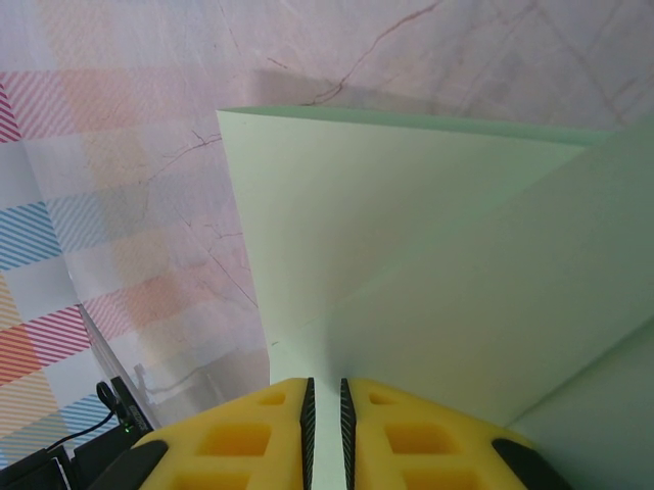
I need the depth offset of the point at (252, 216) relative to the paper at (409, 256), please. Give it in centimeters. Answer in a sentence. It's 3.4 centimeters deeper.
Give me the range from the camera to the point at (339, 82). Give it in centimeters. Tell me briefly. About 7.0 centimeters from the camera.
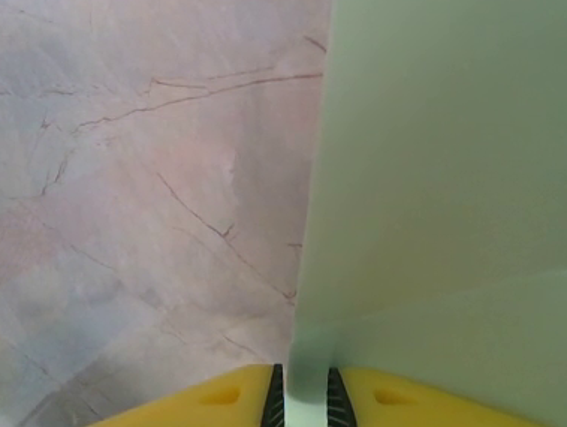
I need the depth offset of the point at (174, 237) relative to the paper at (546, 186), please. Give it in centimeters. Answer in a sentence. It's 4.8 centimeters deeper.
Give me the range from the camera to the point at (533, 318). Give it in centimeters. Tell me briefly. About 6.6 centimeters from the camera.
